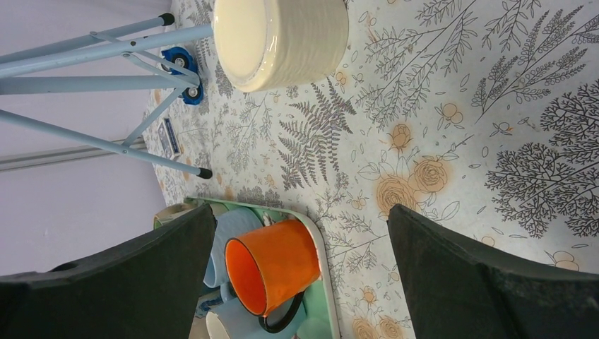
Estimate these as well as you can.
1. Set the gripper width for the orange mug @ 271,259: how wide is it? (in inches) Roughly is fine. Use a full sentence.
The real width of the orange mug @ 271,259 is roughly 4in.
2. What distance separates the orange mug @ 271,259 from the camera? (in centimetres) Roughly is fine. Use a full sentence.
From where the picture was taken, the orange mug @ 271,259 is about 31cm away.
